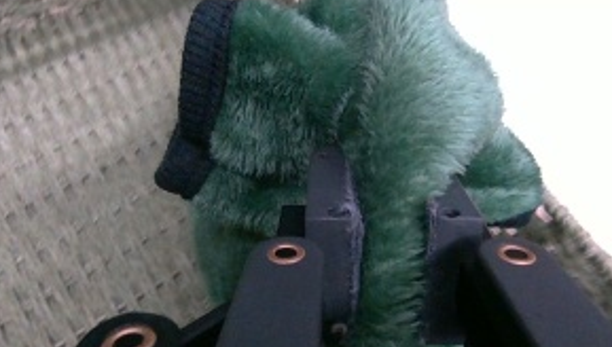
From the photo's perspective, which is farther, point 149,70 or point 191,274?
point 149,70

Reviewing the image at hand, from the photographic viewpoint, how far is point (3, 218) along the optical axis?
257 mm

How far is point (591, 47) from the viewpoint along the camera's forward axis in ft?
1.16

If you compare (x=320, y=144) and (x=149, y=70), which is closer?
(x=320, y=144)

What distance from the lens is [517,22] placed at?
14.01 inches

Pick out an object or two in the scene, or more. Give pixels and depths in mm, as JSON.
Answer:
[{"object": "green fleece garment", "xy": [382, 111], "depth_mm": 93}, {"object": "dark knitted cuff", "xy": [195, 94], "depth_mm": 128}]

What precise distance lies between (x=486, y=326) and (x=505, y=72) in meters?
0.31

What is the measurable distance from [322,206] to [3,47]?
0.968ft

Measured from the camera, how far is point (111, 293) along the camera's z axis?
249 mm

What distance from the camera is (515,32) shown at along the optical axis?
13.81 inches

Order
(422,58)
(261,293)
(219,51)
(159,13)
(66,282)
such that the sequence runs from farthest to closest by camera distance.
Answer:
(159,13), (66,282), (219,51), (422,58), (261,293)

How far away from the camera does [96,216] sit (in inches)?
10.32

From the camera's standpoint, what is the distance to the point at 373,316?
0.08 metres

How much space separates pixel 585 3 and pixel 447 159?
384 millimetres

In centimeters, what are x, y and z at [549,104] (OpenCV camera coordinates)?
(18.0, -5.1, 32.7)

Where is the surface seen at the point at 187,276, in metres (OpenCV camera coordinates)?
(-0.064, 0.056, 0.256)

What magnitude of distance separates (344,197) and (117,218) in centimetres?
21.1

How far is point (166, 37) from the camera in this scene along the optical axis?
0.31 meters
